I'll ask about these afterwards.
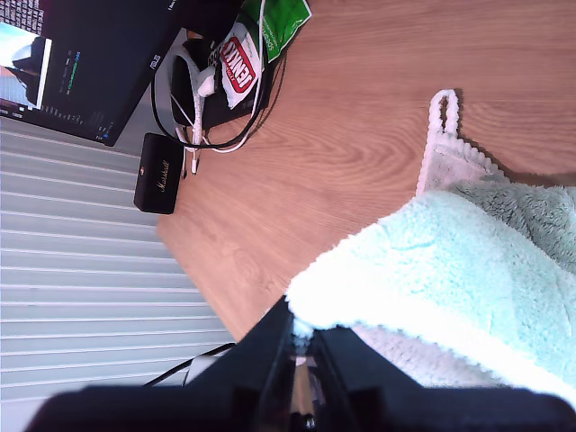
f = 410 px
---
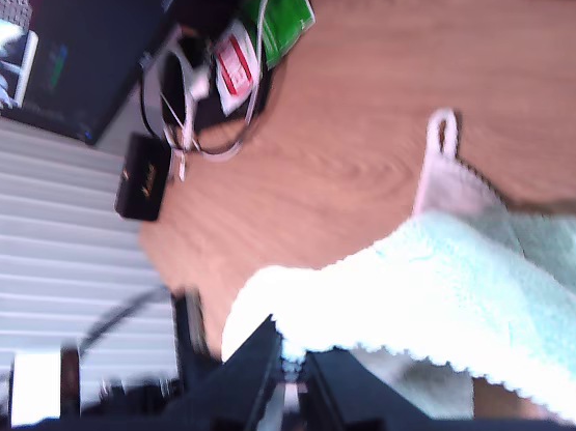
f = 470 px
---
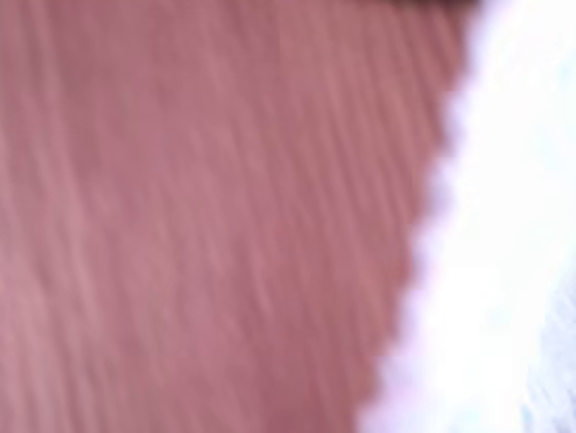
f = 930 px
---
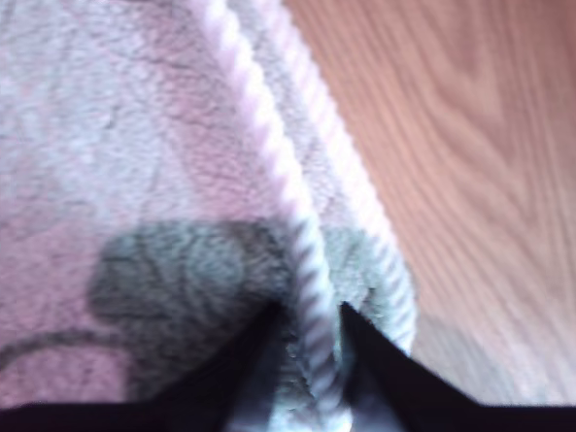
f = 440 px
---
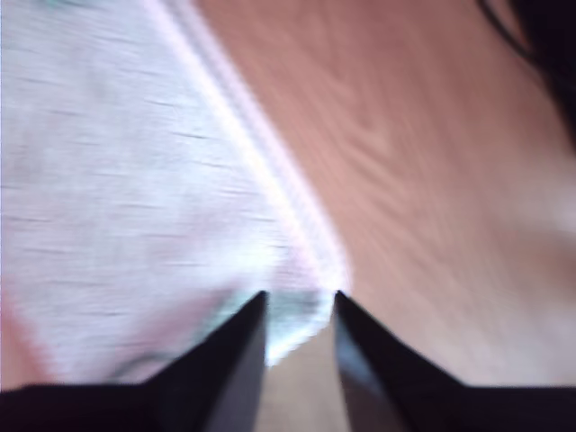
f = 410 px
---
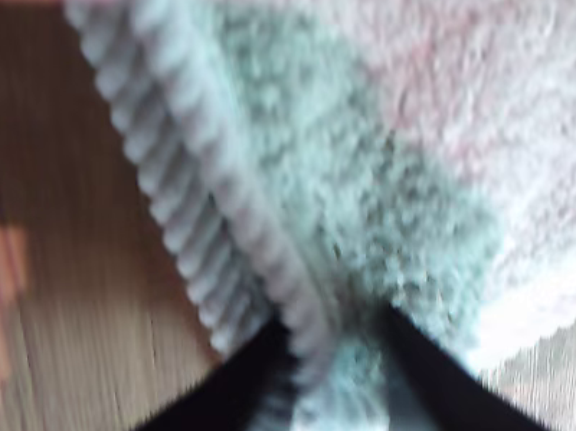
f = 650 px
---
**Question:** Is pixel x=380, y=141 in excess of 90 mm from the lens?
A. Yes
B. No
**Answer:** A

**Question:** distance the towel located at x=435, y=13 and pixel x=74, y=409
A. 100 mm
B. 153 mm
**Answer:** A

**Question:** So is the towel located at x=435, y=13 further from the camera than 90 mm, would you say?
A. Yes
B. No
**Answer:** A

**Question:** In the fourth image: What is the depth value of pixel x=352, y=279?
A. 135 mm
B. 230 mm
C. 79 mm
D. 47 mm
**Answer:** A

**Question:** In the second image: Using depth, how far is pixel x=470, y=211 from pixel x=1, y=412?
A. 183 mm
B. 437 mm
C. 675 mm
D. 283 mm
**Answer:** D

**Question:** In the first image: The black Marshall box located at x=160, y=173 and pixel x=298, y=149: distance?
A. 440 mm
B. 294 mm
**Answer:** A

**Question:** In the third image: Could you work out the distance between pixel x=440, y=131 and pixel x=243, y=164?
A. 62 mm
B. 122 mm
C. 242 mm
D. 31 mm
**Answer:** D

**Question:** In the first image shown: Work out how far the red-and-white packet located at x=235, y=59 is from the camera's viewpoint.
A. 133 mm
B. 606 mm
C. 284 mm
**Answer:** B

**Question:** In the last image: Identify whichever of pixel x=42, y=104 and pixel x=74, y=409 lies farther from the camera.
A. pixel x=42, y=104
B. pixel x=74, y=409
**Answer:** B

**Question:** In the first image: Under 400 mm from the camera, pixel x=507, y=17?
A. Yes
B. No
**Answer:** A

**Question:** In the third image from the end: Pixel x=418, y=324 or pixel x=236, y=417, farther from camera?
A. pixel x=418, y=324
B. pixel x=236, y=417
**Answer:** A

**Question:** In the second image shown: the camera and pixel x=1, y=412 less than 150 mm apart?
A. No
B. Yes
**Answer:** A

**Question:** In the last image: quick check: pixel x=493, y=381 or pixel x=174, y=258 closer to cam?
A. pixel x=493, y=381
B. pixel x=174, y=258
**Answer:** B

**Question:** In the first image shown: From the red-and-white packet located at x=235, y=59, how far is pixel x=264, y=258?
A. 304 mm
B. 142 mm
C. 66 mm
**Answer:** A

